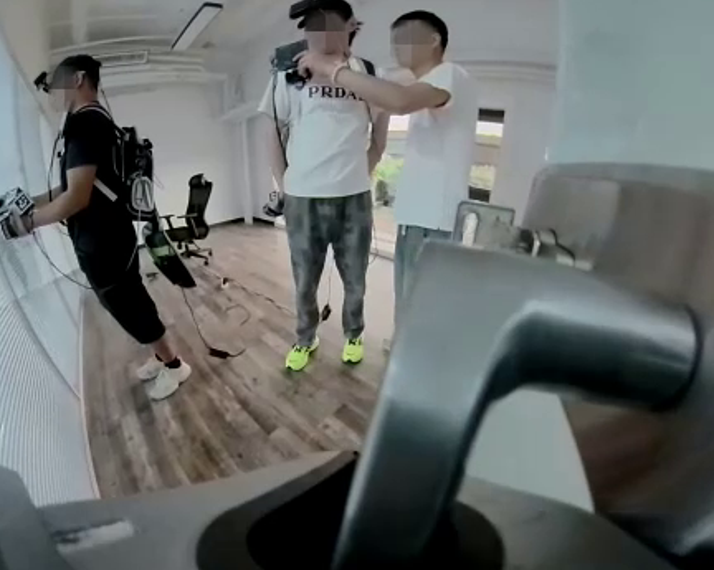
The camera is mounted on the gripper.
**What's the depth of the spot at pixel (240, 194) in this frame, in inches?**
184.9 in

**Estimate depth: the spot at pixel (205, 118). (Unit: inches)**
144.4 in

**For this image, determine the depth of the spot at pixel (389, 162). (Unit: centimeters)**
286.9 cm

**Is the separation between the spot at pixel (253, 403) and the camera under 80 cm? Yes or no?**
No

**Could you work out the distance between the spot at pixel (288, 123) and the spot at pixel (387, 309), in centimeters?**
149.6 cm

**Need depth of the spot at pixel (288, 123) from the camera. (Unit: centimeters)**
86.9 cm

